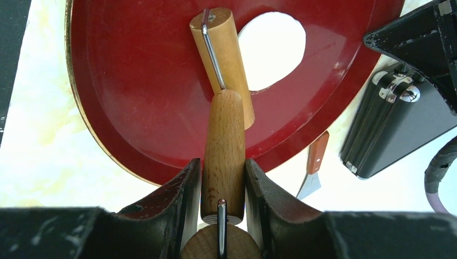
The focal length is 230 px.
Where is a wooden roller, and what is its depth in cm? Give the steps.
Position in the image: (222, 178)
Edges: (204, 156), (244, 157)
Span in pixels = √((244 − 204)² + (157 − 156)²) = 40 px
Physical span ≈ 2.4 cm
Distance = focal length × physical span ÷ span in pixels = 230 × 2.4 ÷ 40 = 13.8 cm
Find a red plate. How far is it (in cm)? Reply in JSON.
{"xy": [142, 87], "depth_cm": 18.5}
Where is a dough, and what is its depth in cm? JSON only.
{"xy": [271, 36], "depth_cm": 19.6}
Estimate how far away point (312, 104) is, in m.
0.310
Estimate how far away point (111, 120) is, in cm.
18.9
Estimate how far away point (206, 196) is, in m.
0.122
